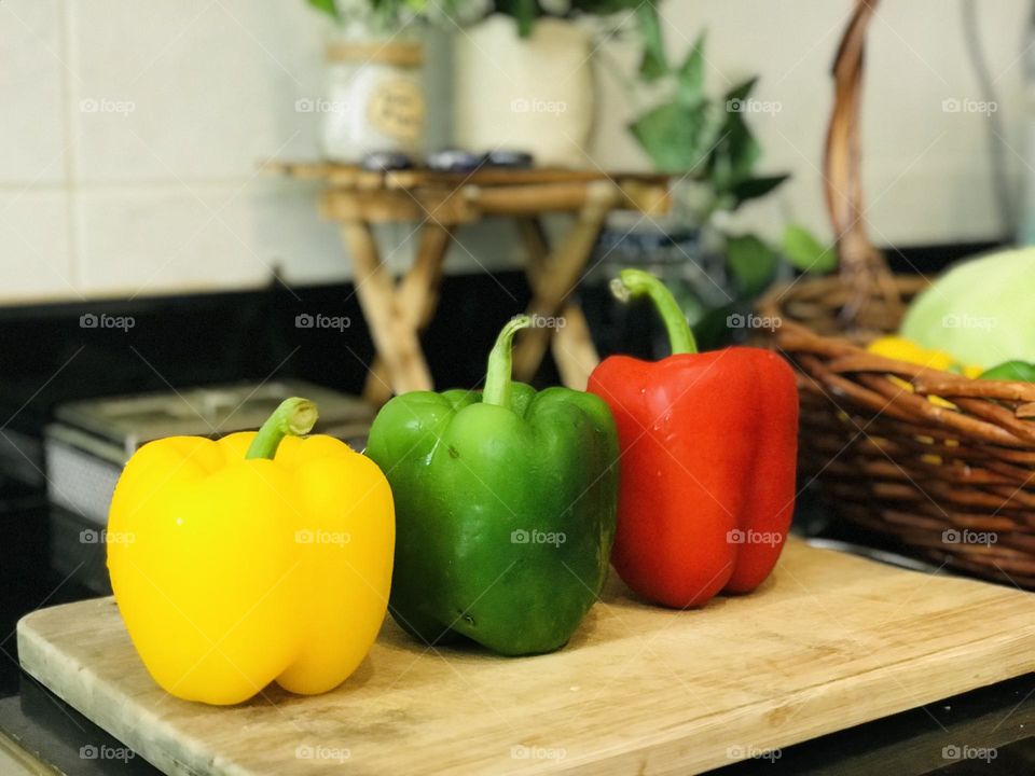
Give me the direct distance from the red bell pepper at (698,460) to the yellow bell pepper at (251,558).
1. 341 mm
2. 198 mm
2
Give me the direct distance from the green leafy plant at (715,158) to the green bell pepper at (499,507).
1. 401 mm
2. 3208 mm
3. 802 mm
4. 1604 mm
1
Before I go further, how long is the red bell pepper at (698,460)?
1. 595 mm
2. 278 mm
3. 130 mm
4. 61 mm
3
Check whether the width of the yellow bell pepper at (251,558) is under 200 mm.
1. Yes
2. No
1
